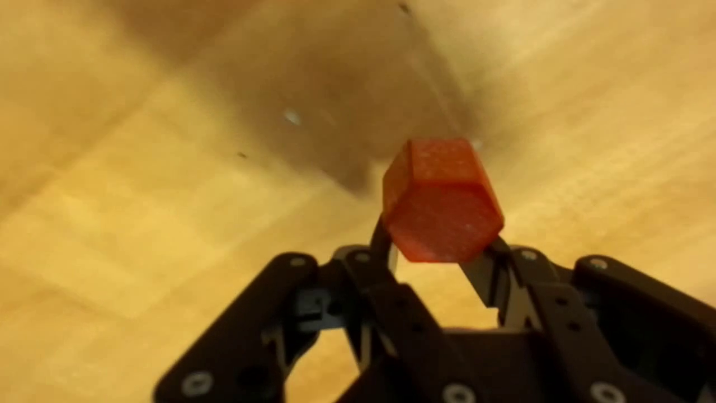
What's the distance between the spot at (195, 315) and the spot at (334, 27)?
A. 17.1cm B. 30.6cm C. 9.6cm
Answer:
A
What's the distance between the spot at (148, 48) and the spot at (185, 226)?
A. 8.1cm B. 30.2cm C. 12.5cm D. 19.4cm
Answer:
A
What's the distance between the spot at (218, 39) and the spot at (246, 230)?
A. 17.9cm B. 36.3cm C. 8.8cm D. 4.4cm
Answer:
C
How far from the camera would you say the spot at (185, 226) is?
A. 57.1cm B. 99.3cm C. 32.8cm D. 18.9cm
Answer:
D
